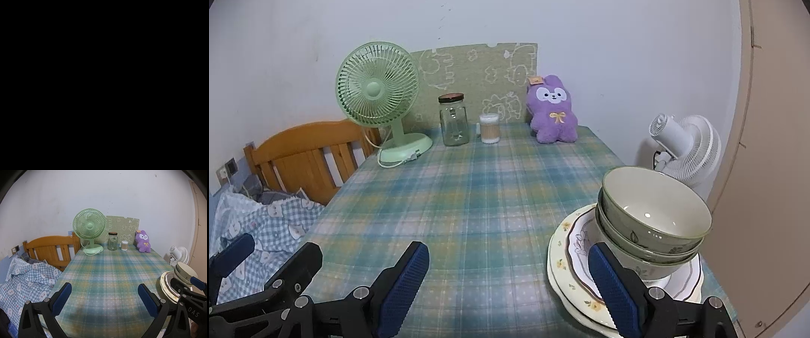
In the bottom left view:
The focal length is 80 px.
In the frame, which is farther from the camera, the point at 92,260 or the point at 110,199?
the point at 110,199

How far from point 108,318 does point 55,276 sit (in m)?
0.73

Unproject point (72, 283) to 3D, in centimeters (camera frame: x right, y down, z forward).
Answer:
(-14.0, 10.2, 31.5)

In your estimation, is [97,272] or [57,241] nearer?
[97,272]

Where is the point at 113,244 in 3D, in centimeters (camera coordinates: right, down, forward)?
(6.8, -12.2, 61.4)

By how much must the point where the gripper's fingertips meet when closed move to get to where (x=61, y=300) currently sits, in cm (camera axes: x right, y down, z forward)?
(-5.0, 1.2, -5.7)

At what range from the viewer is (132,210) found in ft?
1.94

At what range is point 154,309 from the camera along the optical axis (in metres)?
0.06

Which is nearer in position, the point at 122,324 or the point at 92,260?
the point at 122,324

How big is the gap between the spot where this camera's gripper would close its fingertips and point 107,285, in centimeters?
19.9

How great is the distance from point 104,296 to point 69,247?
0.68 m

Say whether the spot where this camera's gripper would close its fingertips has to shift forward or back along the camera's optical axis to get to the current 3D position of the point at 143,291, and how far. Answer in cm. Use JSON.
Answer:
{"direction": "back", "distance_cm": 4.2}

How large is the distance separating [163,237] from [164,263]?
0.42 meters

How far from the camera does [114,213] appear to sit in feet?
2.02

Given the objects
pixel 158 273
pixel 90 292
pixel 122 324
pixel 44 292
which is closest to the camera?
pixel 122 324

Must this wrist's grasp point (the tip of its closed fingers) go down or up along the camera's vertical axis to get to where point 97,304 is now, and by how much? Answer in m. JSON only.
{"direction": "down", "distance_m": 0.112}

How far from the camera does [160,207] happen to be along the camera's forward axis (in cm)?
53.1

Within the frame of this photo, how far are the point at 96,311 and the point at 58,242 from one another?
761 mm

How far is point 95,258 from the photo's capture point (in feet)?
1.70

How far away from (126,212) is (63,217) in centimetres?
59.9

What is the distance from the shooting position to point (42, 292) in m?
0.41

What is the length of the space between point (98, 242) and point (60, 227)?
0.42 metres

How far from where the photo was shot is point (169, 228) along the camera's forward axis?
625 mm

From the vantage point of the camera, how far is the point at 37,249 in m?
0.74

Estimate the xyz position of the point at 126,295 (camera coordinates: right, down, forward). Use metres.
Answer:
(0.082, 0.131, 0.270)

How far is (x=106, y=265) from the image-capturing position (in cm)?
44.9

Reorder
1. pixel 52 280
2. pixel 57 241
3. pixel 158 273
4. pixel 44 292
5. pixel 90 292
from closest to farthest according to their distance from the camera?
pixel 90 292 → pixel 158 273 → pixel 44 292 → pixel 52 280 → pixel 57 241
